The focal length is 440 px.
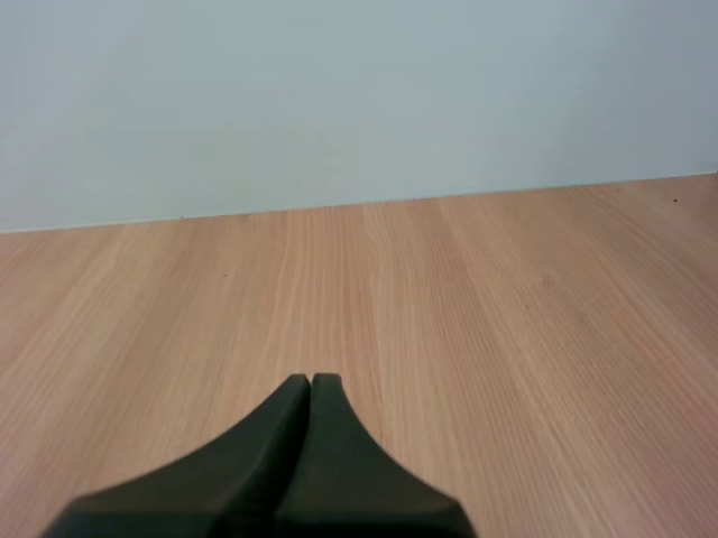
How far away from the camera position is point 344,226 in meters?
0.445

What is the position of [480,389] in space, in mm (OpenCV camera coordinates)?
(73, 72, 268)

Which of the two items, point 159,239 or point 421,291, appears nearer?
point 421,291

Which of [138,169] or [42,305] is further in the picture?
[138,169]

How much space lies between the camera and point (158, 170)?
1.483 feet

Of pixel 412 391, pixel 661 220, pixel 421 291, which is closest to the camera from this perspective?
pixel 412 391

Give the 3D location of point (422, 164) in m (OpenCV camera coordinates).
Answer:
(0.065, -0.117, 0.464)

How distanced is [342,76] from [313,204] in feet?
0.454

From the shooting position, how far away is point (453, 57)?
40.2 centimetres

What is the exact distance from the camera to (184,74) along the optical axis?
0.398 m

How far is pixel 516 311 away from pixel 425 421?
0.401ft

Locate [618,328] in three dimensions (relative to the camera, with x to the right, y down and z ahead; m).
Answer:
(0.180, 0.039, 0.302)

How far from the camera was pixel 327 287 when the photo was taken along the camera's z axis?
364 mm

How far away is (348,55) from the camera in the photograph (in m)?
0.396

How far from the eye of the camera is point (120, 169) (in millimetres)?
449

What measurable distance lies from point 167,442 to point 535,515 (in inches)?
7.96

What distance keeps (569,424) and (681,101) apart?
15.07 inches

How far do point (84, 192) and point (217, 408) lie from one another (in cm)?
33.0

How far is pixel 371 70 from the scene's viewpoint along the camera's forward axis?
0.405m

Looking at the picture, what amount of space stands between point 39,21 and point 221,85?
0.500ft

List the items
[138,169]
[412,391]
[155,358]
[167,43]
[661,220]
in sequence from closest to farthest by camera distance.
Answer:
1. [412,391]
2. [155,358]
3. [167,43]
4. [661,220]
5. [138,169]

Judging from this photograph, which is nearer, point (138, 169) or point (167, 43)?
point (167, 43)

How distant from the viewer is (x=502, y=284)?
35.1 centimetres
